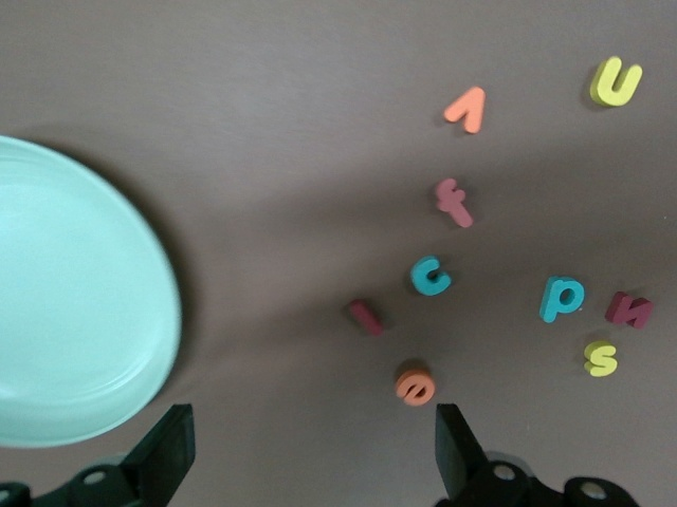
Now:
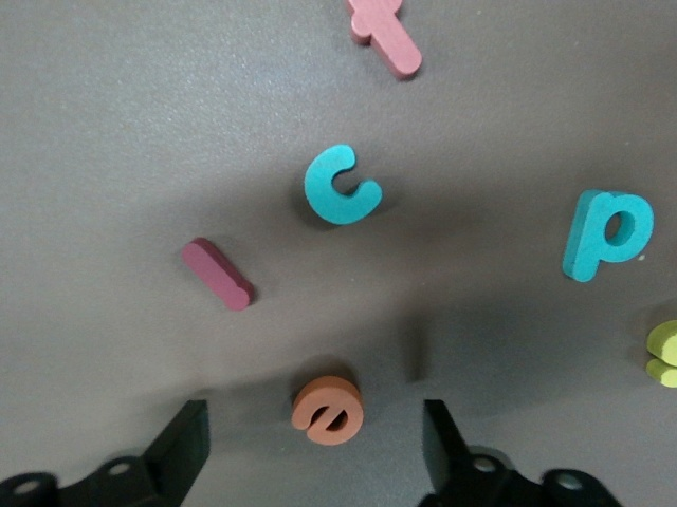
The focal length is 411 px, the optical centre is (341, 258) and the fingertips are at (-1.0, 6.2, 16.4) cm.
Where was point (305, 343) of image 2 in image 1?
[405, 351]
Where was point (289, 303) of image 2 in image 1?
[400, 331]
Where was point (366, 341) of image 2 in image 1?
[436, 350]
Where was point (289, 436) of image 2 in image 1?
[392, 401]
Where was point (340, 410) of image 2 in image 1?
[421, 386]
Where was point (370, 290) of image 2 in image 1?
[442, 325]
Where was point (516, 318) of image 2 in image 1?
[515, 339]
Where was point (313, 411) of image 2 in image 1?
[408, 388]
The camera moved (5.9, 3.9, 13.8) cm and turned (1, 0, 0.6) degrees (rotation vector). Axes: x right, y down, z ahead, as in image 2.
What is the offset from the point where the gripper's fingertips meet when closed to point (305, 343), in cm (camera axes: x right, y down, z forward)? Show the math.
Match in image 1: (405, 351)
Lens distortion: small
With the camera's turn undone = (405, 351) rotated by (-1, 0, -0.6) degrees = (406, 358)
Shift in x = 406 − 305 = 101 px
Pixels from centre = 406 − 341 = 65 px
Depth = (focal length × move right − pixels from centre × move ahead) / shift = (411 × 5.9 − 65 × 13.8) / 101 = (2424.9 − 897) / 101 = 1527.9 / 101 = 15.1 cm
Right of the camera = (x − centre x) × depth / focal length = (305 − 341) × 15.1 / 411 = -1.3 cm
Down from the camera = (y − centre y) × depth / focal length = (343 − 258) × 15.1 / 411 = 3.1 cm
From the fingertips = (right, down, depth) − fingertips = (-1.3, 3.1, 15.1) − (-1.0, 6.2, 16.4) = (-0.3, -3.1, -1.3) cm
Between the fingers? no
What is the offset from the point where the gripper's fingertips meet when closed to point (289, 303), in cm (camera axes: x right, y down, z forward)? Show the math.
Match in image 1: (400, 331)
Lens distortion: small
With the camera's turn undone = (400, 331) rotated by (-1, 0, -0.6) degrees = (401, 338)
Shift in x = 401 − 289 = 112 px
Pixels from centre = 401 − 341 = 60 px
Depth = (focal length × move right − pixels from centre × move ahead) / shift = (411 × 5.9 − 60 × 13.8) / 112 = (2424.9 − 828) / 112 = 1596.9 / 112 = 14.3 cm
Right of the camera = (x − centre x) × depth / focal length = (289 − 341) × 14.3 / 411 = -1.8 cm
Down from the camera = (y − centre y) × depth / focal length = (303 − 258) × 14.3 / 411 = 1.6 cm
From the fingertips = (right, down, depth) − fingertips = (-1.8, 1.6, 14.3) − (-1.0, 6.2, 16.4) = (-0.8, -4.6, -2.1) cm
Between the fingers? no
